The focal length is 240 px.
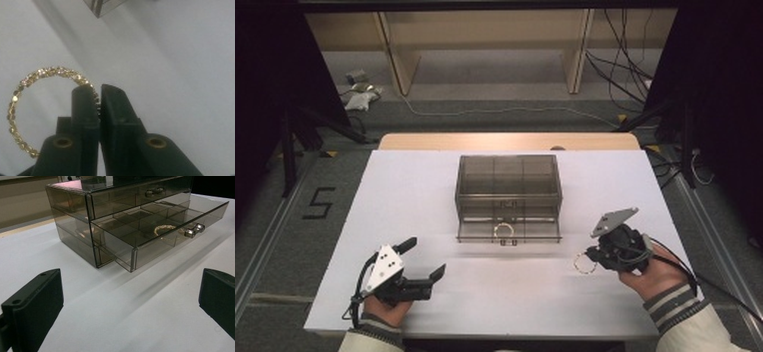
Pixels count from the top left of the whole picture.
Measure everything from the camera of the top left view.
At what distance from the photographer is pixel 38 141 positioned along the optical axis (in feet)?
0.524

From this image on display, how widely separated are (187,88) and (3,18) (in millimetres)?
155

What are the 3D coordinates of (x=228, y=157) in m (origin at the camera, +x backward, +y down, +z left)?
(-0.196, 0.053, -0.082)

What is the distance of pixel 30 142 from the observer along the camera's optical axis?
0.158 metres

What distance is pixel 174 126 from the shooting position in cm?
19.0

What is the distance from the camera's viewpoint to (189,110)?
0.196 meters

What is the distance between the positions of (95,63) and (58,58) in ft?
0.095

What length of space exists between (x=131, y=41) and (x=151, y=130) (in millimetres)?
71

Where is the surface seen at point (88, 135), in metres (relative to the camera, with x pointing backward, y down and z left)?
(-0.074, 0.015, 0.009)

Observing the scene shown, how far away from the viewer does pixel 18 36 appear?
0.173 metres

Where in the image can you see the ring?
(22,101)

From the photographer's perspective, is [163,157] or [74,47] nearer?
[163,157]

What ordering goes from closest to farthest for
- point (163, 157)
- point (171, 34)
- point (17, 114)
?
point (163, 157), point (17, 114), point (171, 34)

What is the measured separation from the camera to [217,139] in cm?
19.7

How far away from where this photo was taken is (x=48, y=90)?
17.0 centimetres

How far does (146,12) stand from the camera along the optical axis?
0.680 ft

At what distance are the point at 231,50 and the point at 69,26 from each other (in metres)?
0.138

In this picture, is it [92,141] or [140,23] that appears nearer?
[92,141]
